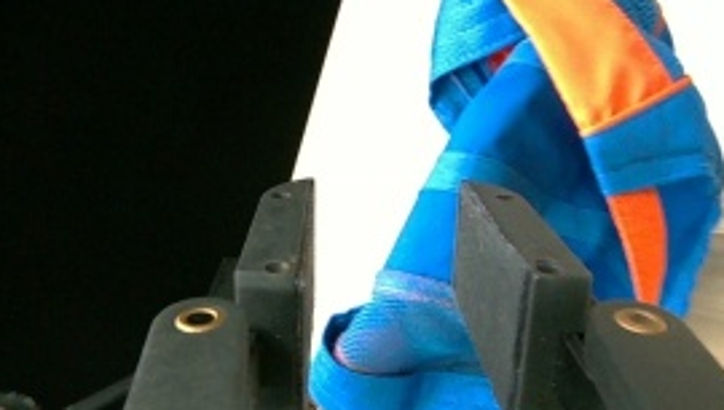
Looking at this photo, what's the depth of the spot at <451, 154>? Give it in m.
0.197 metres.
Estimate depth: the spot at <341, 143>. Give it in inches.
23.2 inches.
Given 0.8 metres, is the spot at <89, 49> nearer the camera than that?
No.
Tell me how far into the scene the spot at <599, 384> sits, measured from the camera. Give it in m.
0.067 metres.
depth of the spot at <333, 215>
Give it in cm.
56.7 centimetres.
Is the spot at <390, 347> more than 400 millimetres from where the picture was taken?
No.
